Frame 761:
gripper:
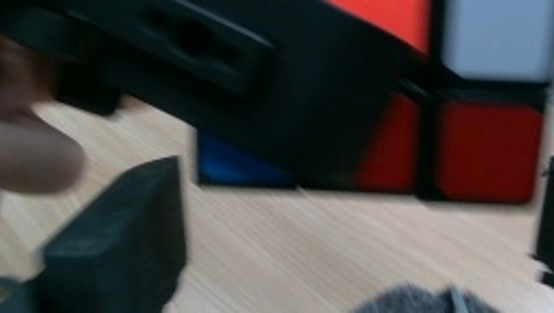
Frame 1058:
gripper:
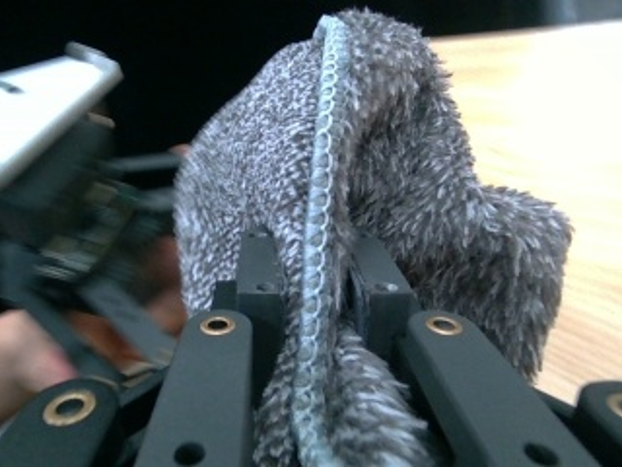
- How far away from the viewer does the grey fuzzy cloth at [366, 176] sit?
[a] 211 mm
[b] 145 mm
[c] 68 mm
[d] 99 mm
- [d]
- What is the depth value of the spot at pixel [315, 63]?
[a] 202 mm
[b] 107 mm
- [b]
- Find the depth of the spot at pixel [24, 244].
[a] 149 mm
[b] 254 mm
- [a]
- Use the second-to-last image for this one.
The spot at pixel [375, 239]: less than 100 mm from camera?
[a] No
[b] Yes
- [a]
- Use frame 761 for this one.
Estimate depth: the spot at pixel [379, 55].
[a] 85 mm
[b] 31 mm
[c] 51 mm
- [c]
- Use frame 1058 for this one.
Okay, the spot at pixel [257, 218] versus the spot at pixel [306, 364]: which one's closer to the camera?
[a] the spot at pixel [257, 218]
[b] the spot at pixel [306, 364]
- [b]
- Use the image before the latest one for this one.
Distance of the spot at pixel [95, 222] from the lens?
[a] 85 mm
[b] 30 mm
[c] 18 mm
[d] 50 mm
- [a]
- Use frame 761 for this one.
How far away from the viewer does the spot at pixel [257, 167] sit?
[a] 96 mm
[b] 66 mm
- [b]
